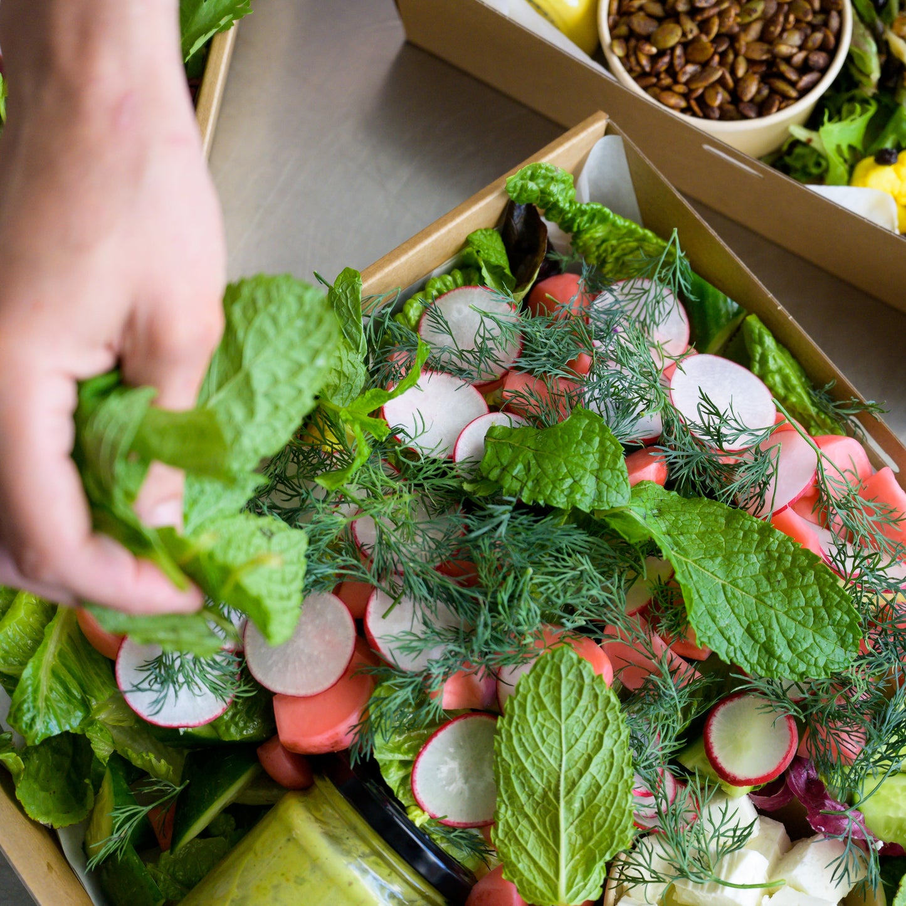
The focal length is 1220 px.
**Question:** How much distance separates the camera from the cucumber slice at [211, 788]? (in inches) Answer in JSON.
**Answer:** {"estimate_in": 14.2}

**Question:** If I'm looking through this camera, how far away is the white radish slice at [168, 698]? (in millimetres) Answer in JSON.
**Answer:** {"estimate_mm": 344}

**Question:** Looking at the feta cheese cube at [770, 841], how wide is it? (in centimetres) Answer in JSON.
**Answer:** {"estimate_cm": 1.7}

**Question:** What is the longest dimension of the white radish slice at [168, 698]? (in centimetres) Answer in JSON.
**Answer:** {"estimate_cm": 3.2}

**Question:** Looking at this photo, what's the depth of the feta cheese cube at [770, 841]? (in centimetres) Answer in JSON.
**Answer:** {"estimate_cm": 35.9}

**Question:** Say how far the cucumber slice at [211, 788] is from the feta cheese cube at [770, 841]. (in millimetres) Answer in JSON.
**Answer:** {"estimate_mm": 165}

